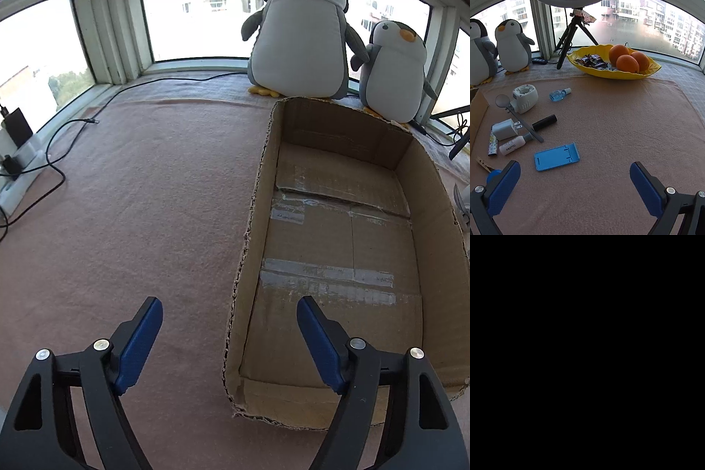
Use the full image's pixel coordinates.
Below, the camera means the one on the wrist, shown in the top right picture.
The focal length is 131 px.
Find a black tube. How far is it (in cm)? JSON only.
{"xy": [545, 121], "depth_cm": 26.0}
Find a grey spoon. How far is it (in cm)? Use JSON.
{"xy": [501, 101], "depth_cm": 27.3}
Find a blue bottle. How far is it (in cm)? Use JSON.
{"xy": [558, 95], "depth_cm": 30.6}
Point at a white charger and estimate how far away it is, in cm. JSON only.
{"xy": [504, 128], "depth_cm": 23.2}
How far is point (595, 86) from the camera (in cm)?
34.2
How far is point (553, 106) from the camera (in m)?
0.303
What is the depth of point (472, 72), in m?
0.376
